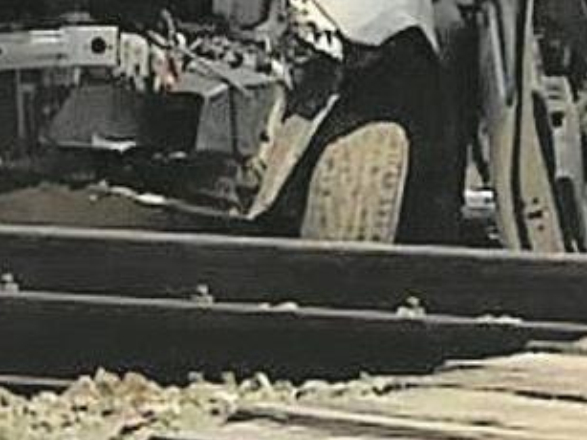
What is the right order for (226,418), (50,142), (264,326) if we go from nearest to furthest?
(226,418)
(264,326)
(50,142)

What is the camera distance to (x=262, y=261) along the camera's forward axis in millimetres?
9561

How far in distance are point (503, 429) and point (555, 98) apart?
19.8 ft

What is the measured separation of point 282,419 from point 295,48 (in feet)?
16.2

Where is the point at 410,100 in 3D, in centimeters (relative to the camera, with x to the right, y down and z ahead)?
(37, -38, 1148)

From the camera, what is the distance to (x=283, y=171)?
1087 cm

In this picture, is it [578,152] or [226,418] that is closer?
[226,418]

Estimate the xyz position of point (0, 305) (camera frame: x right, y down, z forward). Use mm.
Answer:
(-735, 214, 9086)

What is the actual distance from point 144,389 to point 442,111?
2.93 m

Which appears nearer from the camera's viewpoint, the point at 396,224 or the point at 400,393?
the point at 400,393

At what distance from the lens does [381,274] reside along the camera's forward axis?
9.39m

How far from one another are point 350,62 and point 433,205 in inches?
33.2

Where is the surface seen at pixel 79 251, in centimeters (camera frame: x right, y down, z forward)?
(-58, 9, 973)

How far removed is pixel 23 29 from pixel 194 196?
0.72 metres

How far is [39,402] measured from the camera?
28.2 feet

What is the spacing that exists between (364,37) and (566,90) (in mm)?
1244

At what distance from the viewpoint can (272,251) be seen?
31.2ft

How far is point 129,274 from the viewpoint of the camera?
9.68 metres

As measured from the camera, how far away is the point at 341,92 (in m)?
11.2

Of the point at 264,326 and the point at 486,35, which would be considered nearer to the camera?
the point at 264,326

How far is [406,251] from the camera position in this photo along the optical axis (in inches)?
368

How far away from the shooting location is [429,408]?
608cm

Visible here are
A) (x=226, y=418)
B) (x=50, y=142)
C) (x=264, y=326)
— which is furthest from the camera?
(x=50, y=142)
